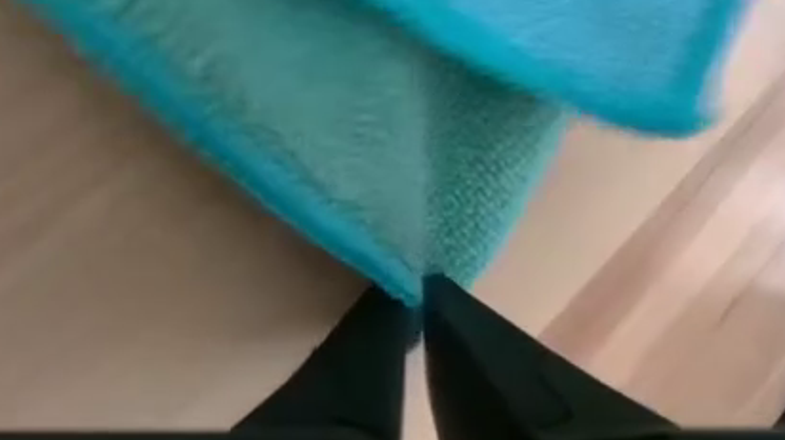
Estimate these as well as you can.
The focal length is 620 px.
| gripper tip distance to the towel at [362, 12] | 0.051 m. |
